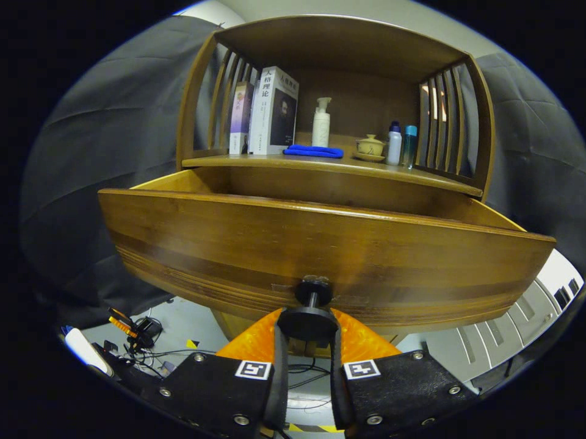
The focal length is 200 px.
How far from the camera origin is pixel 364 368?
0.056m

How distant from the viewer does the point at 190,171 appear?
1.019ft

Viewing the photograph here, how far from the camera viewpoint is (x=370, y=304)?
0.475 ft

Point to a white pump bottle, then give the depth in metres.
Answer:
[321, 123], 0.458 metres

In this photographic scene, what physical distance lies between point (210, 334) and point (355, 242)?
0.876 metres

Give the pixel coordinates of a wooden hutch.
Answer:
(338, 42)

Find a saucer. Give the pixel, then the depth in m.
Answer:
(370,158), 0.447 m

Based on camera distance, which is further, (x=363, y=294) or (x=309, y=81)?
(x=309, y=81)

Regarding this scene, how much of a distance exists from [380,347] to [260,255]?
10.8 centimetres

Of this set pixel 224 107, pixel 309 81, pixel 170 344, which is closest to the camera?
pixel 224 107

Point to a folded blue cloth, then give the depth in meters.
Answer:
(312,150), 0.447 meters

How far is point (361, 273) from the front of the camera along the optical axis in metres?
0.137

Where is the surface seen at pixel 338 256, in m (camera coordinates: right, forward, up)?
(0.032, 0.135, -0.030)

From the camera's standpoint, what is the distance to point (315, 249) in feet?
0.443

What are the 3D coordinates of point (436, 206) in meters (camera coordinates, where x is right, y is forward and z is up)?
(0.310, 0.355, 0.037)

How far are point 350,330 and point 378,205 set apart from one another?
34.1cm

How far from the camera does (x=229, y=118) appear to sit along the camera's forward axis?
415 millimetres

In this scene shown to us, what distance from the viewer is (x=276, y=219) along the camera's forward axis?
5.21 inches

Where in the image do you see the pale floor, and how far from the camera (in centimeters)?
(185, 323), 71.1 centimeters

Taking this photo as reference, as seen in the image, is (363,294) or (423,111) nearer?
(363,294)

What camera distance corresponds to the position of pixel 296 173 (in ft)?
1.319

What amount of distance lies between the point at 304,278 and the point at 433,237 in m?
0.104

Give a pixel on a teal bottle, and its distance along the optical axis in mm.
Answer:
[409,146], 436 mm
